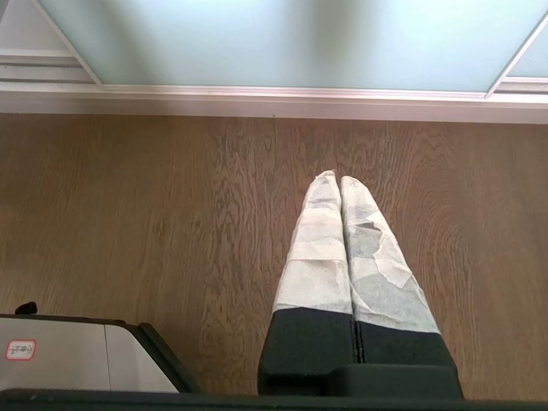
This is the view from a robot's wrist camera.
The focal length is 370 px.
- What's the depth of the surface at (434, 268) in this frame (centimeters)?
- Close to 71.1 centimeters.
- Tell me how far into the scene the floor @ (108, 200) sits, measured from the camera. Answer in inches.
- Estimated at 31.3 inches.
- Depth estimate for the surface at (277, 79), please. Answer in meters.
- Close to 0.742 meters.
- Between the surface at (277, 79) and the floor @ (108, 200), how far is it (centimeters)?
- Just about 43.2 centimeters.
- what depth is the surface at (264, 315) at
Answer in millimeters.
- Roughly 702 millimeters.
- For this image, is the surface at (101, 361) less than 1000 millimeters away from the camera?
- yes
